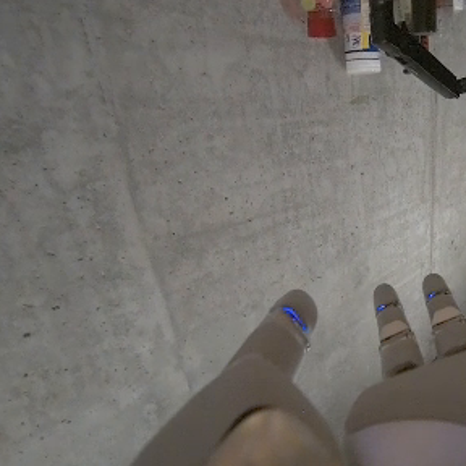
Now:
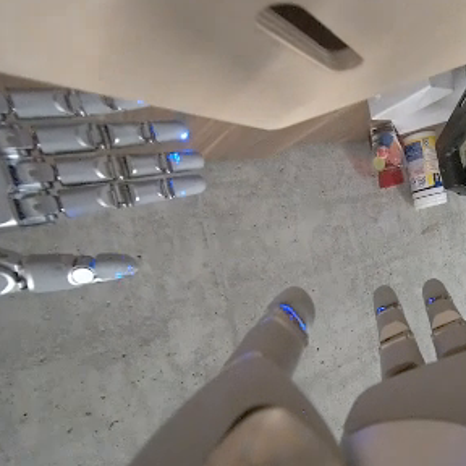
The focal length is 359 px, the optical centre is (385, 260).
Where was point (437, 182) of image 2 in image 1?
[372, 45]
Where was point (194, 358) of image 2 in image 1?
[79, 180]
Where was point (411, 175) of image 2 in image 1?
[346, 31]
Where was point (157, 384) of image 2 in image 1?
[33, 199]
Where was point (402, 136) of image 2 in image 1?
out of view
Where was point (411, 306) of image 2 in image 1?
[331, 176]
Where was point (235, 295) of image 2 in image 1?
[128, 119]
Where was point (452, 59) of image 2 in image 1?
out of view
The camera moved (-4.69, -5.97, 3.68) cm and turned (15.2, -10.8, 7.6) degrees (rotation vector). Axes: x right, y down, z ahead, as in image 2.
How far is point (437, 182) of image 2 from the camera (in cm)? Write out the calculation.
Match in image 1: (372, 45)
Lens distortion: small, but non-square pixels can throw off triangulation
Depth by eye ≈ 108.9 cm
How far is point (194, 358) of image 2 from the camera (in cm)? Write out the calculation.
Match in image 1: (79, 180)
Lens distortion: small, but non-square pixels can throw off triangulation
Depth by eye ≈ 72.0 cm
